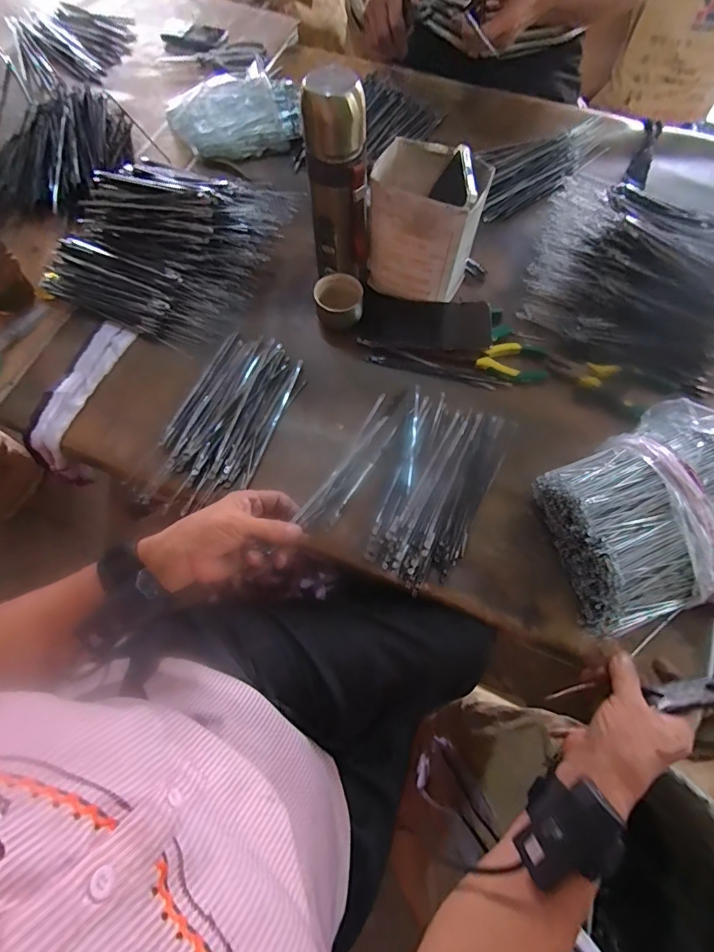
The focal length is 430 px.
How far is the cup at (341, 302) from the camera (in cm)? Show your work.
Edges: (338, 273), (338, 331)
True size: about 7.9 cm
Size in pixels = 331 - 273 = 58 px
Distance = focal length * true size / size in pixels = 430 * 7.9 / 58 = 58.6 cm
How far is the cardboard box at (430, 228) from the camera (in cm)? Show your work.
Edges: (431, 142), (431, 302)
True size: about 20.0 cm
Size in pixels = 302 - 142 = 160 px
Distance = focal length * true size / size in pixels = 430 * 20.0 / 160 = 53.8 cm
